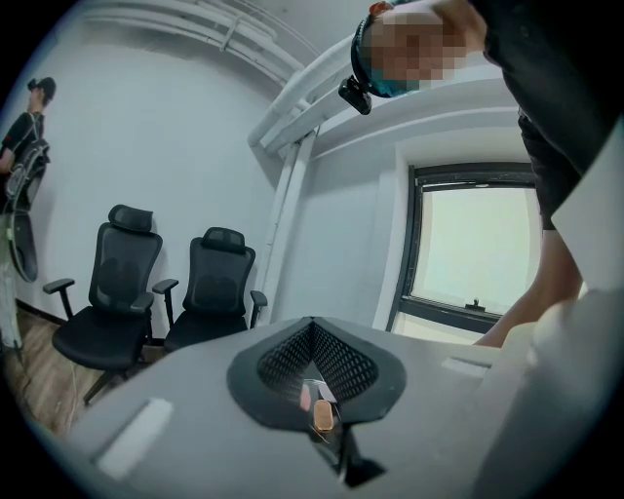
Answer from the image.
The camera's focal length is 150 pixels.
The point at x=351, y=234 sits 0.829 metres from the camera.
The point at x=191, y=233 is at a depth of 0.974 metres.
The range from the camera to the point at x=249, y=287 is 1.233 metres.
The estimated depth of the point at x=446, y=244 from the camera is 0.696 metres.
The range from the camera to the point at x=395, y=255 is 0.704 metres.
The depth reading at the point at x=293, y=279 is 1.141 metres.
